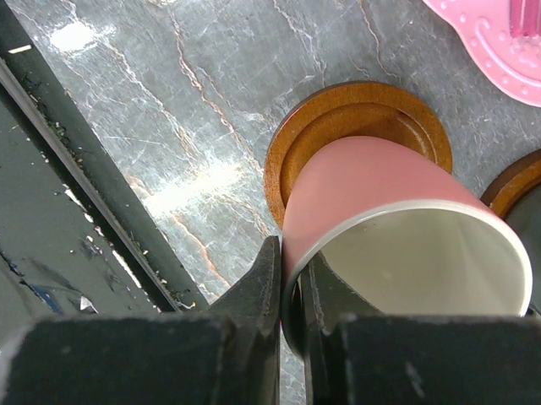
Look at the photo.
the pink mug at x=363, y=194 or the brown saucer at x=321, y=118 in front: pink mug
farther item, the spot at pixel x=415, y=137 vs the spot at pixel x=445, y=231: spot at pixel x=415, y=137
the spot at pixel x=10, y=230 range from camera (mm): 229
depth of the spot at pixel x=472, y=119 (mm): 203
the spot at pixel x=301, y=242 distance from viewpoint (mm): 108
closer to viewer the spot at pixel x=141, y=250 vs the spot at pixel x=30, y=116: spot at pixel x=30, y=116
